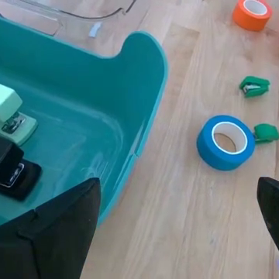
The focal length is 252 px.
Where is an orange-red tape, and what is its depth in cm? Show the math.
Pixel: (250, 12)
Edge pixels: (232, 15), (270, 15)
Size in pixels = 270 - 232 = 38 px
Real size ~ 6.1 cm
Depth = focal length * real size / size in pixels = 252 * 6.1 / 38 = 40.5 cm
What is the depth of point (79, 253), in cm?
8.5
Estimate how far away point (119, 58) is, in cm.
22.6
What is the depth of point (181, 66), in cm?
35.6
